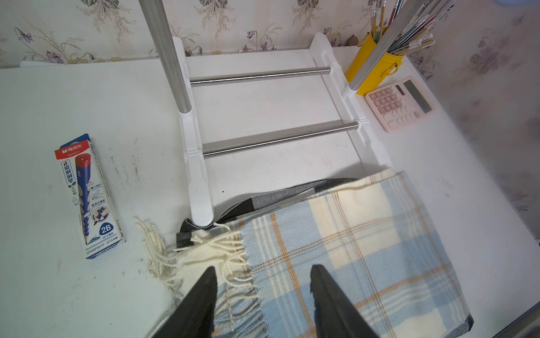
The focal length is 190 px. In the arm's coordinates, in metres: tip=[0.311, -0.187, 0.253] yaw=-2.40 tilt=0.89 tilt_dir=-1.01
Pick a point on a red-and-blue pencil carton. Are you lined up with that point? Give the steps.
Red-and-blue pencil carton: at (87, 199)
Spot straight below the gripper: (237, 259)
Offset right in the image ≈ -0.234 m
Offset up in the image ≈ 0.082 m
Image right, in the arm's axes = (cos(yaw), sin(yaw)) = (cos(-2.40), sin(-2.40)) = (-0.737, -0.675)
Image up, in the arm's axes = (-sin(yaw), cos(yaw)) = (0.675, -0.737)
Move = offset right · image right + offset up · image up = -0.234 · (-0.737, -0.675) + 0.082 · (0.675, -0.737) = (0.228, 0.098) m
Goal = tip + move = (0.311, -0.187) + (0.228, 0.098) = (0.539, -0.089) m
Length of the move = √(0.228² + 0.098²) = 0.248 m
Lined up (within 0.02 m)? 0.248 ≥ 0.02, so no
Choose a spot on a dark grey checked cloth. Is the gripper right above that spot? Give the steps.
Dark grey checked cloth: at (253, 202)
Spot straight below the gripper: (237, 259)
Offset right in the image ≈ 0.027 m
Offset up in the image ≈ 0.088 m
Image right, in the arm's axes = (cos(yaw), sin(yaw)) = (cos(-2.40), sin(-2.40)) = (-0.737, -0.675)
Image up, in the arm's axes = (-sin(yaw), cos(yaw)) = (0.675, -0.737)
Move = offset right · image right + offset up · image up = 0.027 · (-0.737, -0.675) + 0.088 · (0.675, -0.737) = (0.040, -0.083) m
Goal = tip + move = (0.311, -0.187) + (0.040, -0.083) = (0.351, -0.270) m
Length of the move = √(0.040² + (-0.083)²) = 0.092 m
Lined up (within 0.02 m)? 0.092 ≥ 0.02, so no
